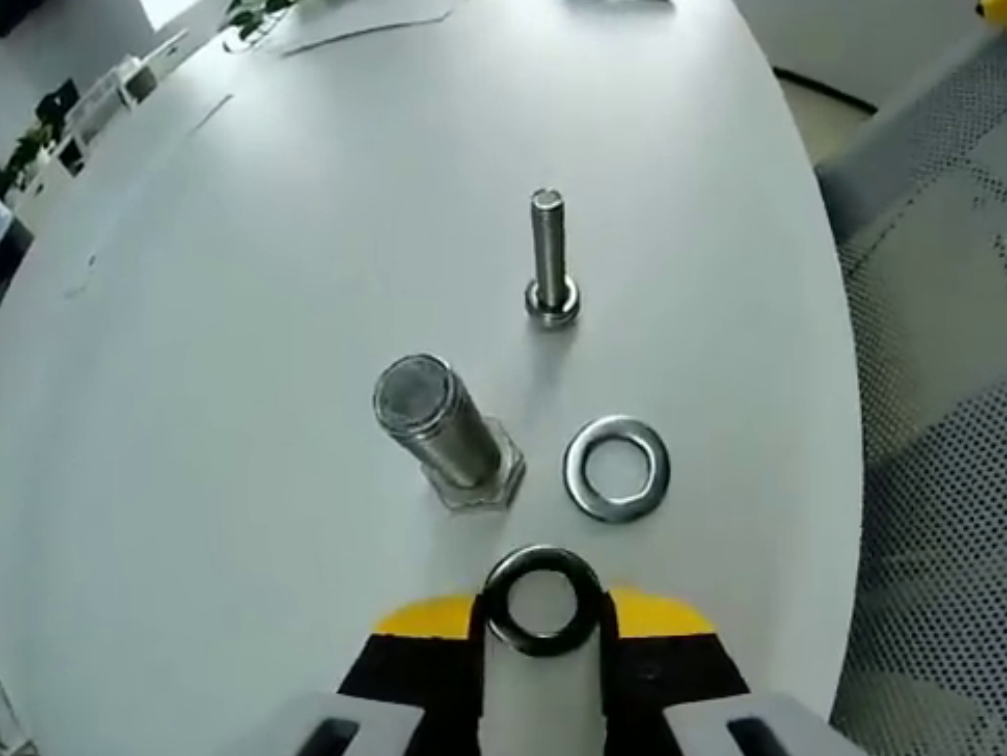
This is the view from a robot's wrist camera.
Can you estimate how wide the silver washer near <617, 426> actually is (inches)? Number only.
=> 1.4
